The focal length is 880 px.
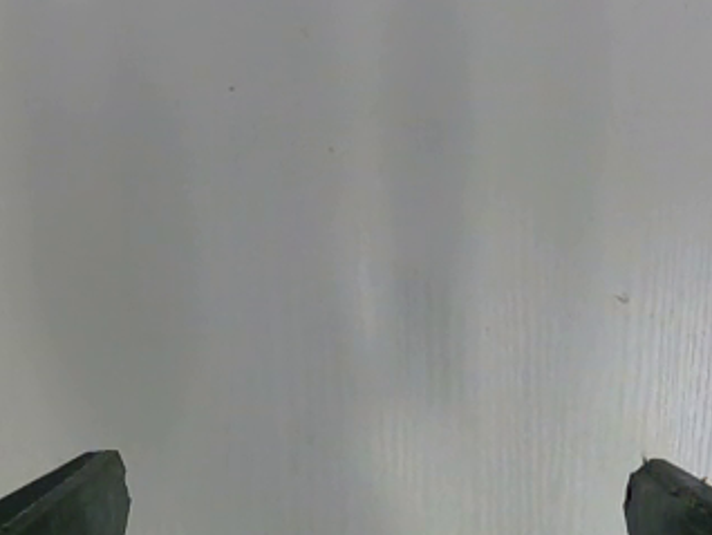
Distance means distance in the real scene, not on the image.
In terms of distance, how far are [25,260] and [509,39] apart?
189 millimetres

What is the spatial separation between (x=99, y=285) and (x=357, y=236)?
0.307 feet

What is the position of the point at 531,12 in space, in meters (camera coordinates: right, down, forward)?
(0.062, -0.089, 0.321)

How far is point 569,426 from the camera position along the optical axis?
12.70 inches

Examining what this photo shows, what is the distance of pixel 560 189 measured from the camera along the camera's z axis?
1.056 feet

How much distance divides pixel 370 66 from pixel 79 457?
21.0 centimetres

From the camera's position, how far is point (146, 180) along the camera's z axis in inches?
12.39

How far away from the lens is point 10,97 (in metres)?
0.312

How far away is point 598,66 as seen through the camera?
1.058 feet

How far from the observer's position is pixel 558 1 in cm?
32.2

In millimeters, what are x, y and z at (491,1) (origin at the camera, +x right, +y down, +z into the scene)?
(48, -93, 320)

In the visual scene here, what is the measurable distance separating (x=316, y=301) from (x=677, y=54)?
0.517 ft

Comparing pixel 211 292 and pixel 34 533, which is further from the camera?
pixel 211 292

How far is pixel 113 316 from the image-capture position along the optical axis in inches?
12.37

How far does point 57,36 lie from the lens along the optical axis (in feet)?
1.027

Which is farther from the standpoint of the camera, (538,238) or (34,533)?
(538,238)

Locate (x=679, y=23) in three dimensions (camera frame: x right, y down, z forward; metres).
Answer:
(0.116, -0.087, 0.324)

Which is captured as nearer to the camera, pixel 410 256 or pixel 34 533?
pixel 34 533

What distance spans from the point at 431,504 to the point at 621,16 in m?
0.190

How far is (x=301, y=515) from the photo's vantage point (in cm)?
31.8

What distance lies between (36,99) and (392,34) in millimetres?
126
